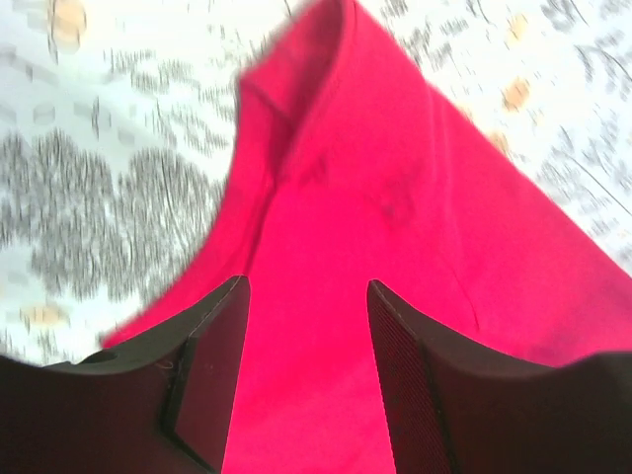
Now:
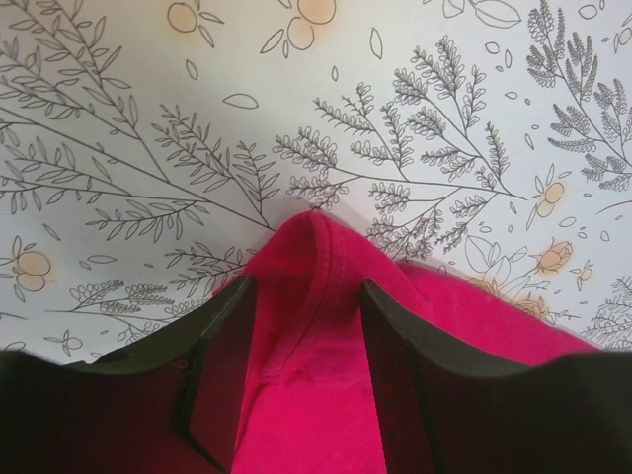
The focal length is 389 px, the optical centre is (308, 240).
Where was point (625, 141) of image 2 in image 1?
out of view
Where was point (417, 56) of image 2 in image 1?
out of view
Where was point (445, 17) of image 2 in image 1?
out of view
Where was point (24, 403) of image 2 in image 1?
on the gripper
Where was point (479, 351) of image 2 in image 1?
on the gripper
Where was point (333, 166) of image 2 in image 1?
out of view
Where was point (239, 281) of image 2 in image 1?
on the gripper
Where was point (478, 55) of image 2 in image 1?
out of view
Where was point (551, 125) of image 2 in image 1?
out of view
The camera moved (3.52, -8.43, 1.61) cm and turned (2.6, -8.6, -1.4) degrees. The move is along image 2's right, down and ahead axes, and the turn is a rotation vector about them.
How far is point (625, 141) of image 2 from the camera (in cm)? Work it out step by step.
In image 1: out of view, so can't triangulate
Estimated depth: about 17.9 cm
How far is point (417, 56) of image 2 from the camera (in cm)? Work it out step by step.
In image 1: out of view, so can't triangulate
Estimated depth: about 13.8 cm
